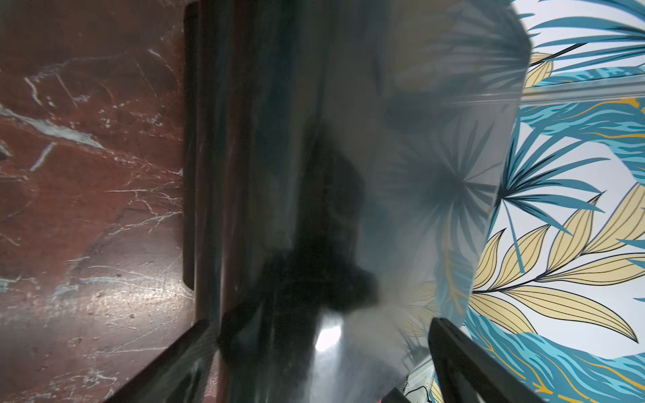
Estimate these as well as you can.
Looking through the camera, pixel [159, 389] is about 6.3 cm away.
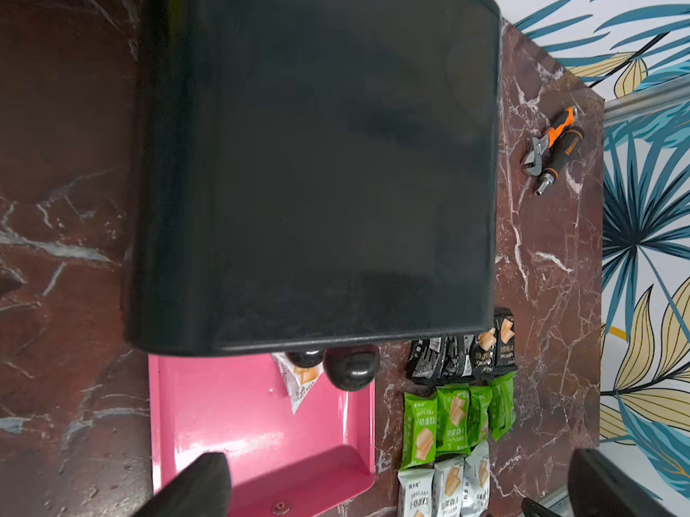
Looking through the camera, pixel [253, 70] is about 14.8 cm away.
